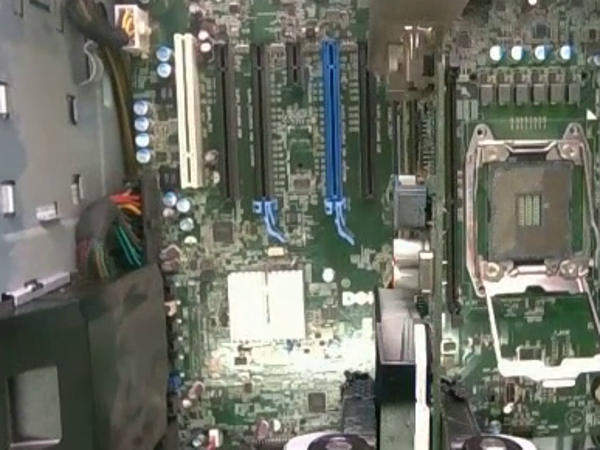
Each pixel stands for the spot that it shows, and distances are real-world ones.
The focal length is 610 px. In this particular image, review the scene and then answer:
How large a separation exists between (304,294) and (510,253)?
0.126 m

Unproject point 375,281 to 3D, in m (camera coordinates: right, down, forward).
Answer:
(0.046, 0.034, 0.364)

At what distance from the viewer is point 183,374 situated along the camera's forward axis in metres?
0.381

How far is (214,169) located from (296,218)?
0.055 metres

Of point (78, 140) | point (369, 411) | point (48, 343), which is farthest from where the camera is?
point (78, 140)

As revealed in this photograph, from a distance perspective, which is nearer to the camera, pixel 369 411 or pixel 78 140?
pixel 369 411

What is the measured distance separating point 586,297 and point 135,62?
300 millimetres

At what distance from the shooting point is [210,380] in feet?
1.247

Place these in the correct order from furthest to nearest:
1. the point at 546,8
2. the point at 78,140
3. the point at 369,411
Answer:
the point at 546,8
the point at 78,140
the point at 369,411

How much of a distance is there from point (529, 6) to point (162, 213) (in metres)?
0.245

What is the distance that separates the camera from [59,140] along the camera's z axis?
29.6cm

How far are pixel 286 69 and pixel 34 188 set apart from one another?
0.495 ft

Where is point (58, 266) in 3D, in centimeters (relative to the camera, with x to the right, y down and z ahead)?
(-10.8, 1.8, 29.1)

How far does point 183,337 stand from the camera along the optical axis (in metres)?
0.379

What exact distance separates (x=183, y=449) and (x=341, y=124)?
0.219 meters

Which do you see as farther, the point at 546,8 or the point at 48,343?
the point at 546,8

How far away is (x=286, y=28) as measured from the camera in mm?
353

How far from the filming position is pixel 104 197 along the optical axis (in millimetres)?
321

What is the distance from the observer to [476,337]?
36.2 cm

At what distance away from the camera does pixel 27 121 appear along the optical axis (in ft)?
0.882

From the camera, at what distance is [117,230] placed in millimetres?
329

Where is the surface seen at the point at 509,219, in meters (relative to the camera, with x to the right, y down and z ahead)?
(0.125, -0.003, 0.352)

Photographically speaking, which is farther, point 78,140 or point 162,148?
point 162,148
